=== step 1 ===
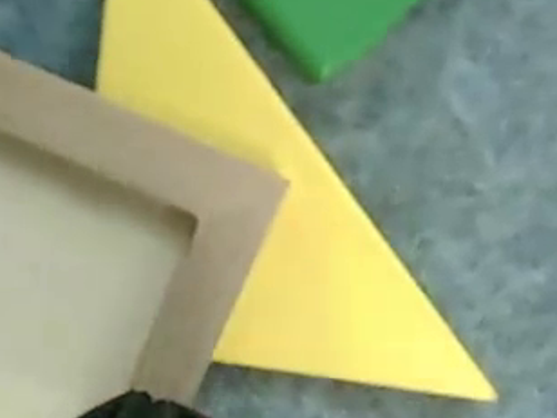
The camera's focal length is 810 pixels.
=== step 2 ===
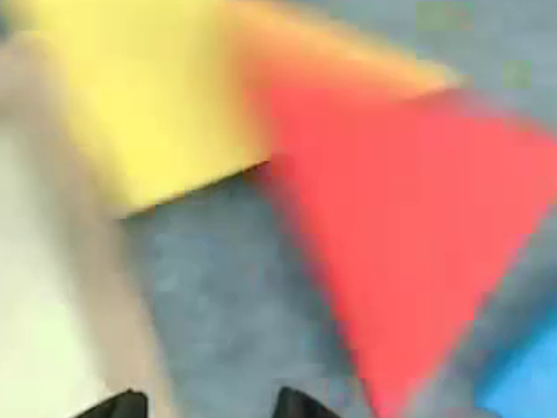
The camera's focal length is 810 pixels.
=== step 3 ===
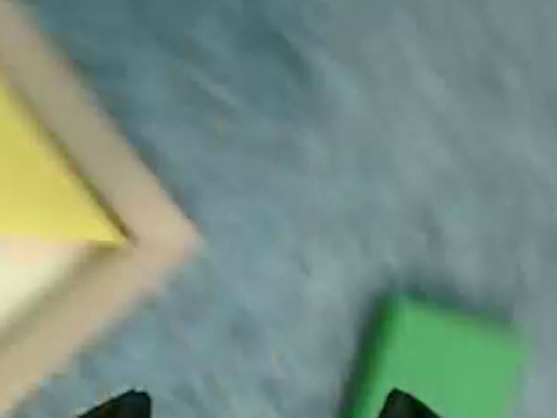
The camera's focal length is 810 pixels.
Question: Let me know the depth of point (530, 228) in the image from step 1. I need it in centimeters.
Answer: 13.5

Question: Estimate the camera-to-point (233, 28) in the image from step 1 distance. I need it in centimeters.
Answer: 13.0

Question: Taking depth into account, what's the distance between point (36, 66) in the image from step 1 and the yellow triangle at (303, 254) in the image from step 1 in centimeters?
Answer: 5.2

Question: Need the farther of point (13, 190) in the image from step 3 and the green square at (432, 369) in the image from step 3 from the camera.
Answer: green square at (432, 369) in the image from step 3

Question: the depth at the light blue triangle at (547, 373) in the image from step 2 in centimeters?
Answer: 16.5

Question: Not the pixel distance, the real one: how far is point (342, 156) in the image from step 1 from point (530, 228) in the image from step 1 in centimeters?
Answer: 3.2

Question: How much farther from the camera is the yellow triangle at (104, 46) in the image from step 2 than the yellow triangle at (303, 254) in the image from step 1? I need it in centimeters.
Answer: 2.5

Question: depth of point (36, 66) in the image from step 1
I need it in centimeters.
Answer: 12.9

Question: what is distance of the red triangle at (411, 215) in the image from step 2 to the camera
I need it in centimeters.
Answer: 15.6

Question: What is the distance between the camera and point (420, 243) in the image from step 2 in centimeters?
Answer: 15.7

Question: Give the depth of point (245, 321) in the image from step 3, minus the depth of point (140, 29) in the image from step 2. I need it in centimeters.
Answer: 2.7

